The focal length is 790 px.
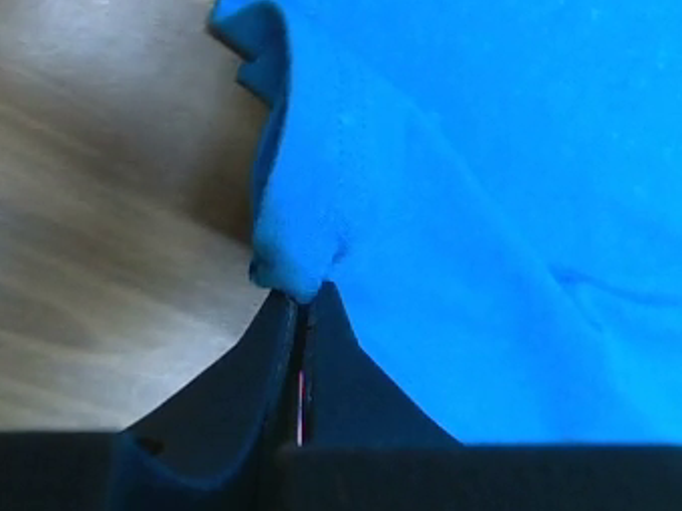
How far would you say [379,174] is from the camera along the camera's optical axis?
0.20 metres

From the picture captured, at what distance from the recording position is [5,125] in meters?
0.17

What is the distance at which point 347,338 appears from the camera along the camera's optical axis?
0.11m

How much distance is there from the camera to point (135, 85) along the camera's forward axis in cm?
17.4

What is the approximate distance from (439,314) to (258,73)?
0.08 m

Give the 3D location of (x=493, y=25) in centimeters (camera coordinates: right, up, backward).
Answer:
(4.0, 6.1, -20.4)

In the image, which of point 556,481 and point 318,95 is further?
point 318,95

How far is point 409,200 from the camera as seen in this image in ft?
0.66

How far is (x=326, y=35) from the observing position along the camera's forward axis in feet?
0.62

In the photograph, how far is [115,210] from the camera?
17.8cm

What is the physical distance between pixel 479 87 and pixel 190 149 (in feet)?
0.26

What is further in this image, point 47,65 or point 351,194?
point 351,194

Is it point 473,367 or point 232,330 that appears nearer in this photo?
point 232,330

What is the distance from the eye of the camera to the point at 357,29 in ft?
0.62

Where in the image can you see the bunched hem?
(296, 238)

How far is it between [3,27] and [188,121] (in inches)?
1.72

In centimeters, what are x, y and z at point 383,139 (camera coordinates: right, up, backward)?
(1.1, 2.9, -19.6)

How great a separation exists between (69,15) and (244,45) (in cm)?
3.9
